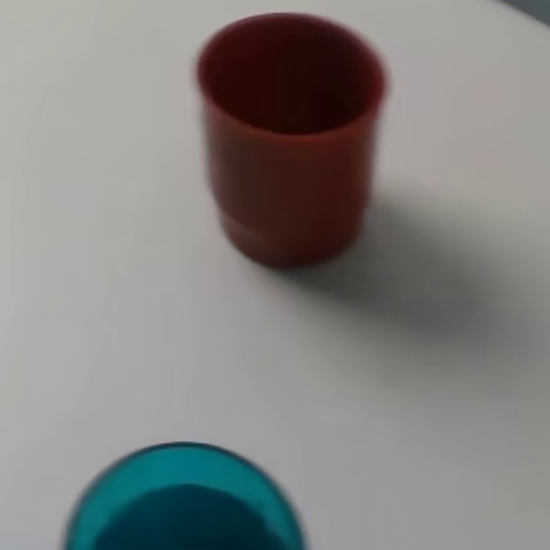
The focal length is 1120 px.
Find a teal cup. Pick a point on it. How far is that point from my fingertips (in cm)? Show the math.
Where the fingertips would meet: pixel (240, 431), depth: about 12.0 cm
Teal cup: pixel (183, 534), depth: about 36.3 cm
Ahead = object depth - fingertip depth = 36.3 - 12.0 = 24.3 cm
Right of the fingertips: about -1.4 cm
Down from the fingertips: about 9.3 cm
Straight-line distance = sqrt(ahead^2 + right^2 + down^2) = sqrt(24.3^2 + (-1.4)^2 + 9.3^2) = 26.1 cm
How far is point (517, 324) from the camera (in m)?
0.489
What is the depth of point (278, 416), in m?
0.454
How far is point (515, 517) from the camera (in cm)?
42.7
